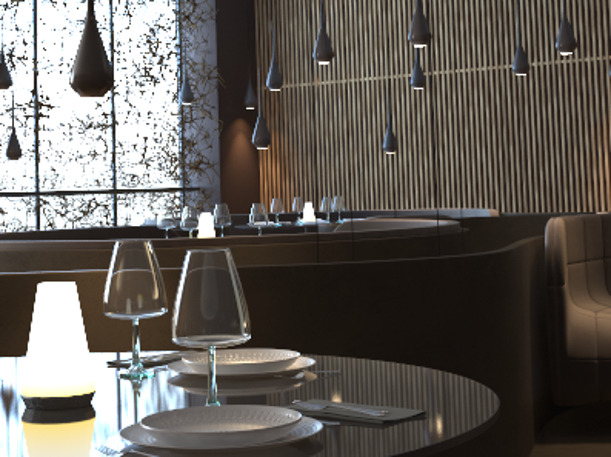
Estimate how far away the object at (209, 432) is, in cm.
221.0
